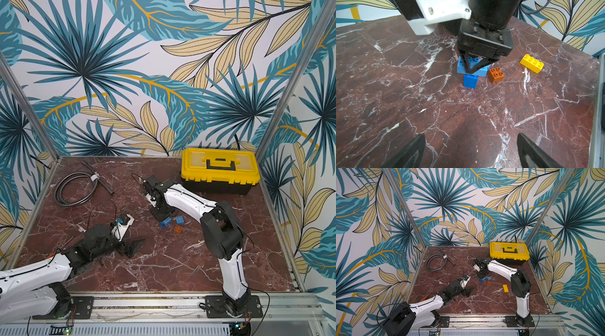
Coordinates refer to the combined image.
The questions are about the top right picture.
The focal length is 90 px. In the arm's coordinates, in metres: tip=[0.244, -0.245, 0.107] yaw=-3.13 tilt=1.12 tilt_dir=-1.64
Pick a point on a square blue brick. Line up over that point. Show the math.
Square blue brick: at (470, 81)
Going straight down, the gripper lands at: (462, 146)
Offset right in the picture ≈ 0.012 m
Offset up in the picture ≈ 0.120 m
Picture right, in the arm's axes = (cos(yaw), sin(yaw)) = (cos(-3.13), sin(-3.13)) = (-1.000, -0.012)
Picture up, in the arm's axes = (-sin(yaw), cos(yaw)) = (0.012, -1.000)
Move = offset right × picture right + offset up × picture up = 0.012 × (-1.000, -0.012) + 0.120 × (0.012, -1.000) = (-0.011, -0.120) m
Goal = tip + move = (0.244, -0.245) + (-0.011, -0.120) = (0.233, -0.365) m
Distance to move = √((-0.011)² + (-0.120)²) = 0.121 m
Lined up to begin with (within 0.02 m)? 0.121 ≥ 0.02, so no
